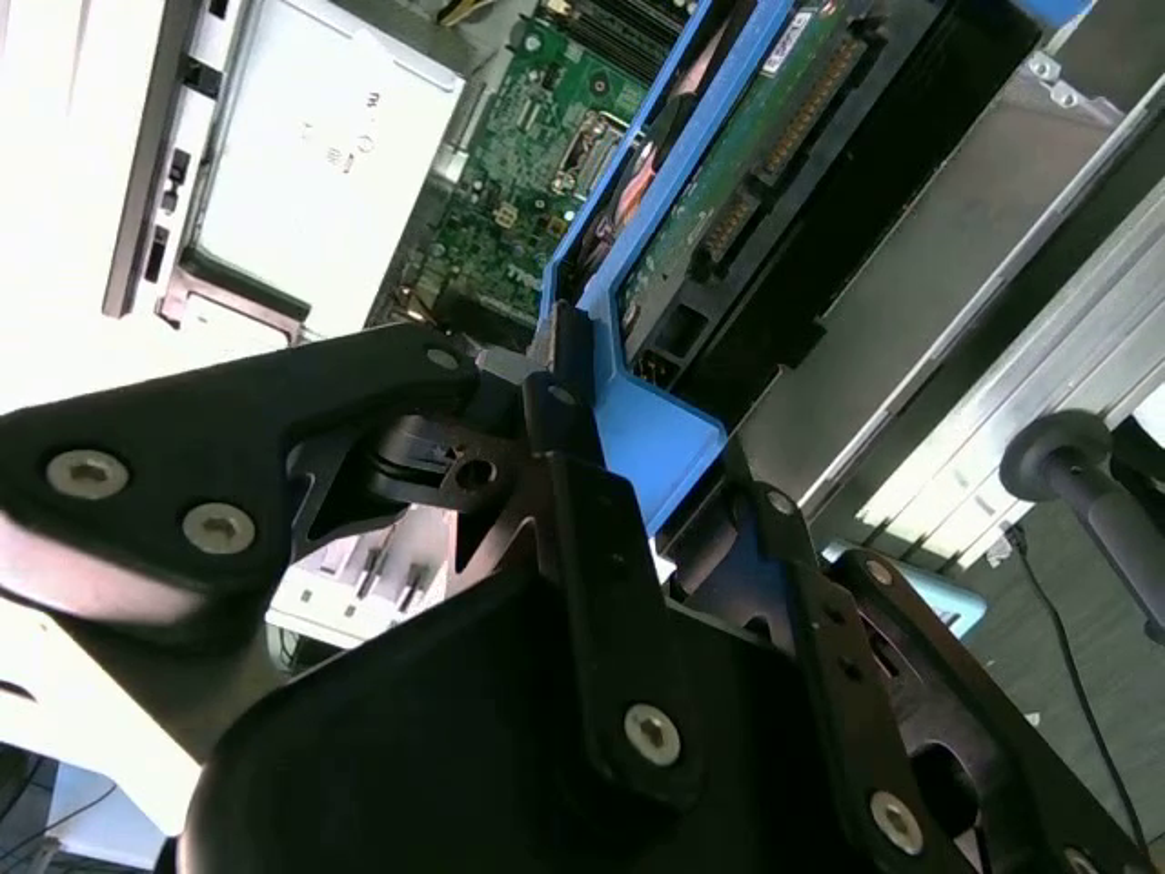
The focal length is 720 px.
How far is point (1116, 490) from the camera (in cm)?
50.1
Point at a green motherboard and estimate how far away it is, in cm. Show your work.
Location: (559, 110)
Endpoints: (468, 296), (588, 53)
Span in the image = sqrt((588 - 468)^2 + (296 - 53)^2) = 271 px
Real span ≈ 15.9 cm
Depth = focal length * real span / span in the image = 720 * 15.9 / 271 = 42.2 cm
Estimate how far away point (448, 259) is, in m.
0.45
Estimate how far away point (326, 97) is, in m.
0.28
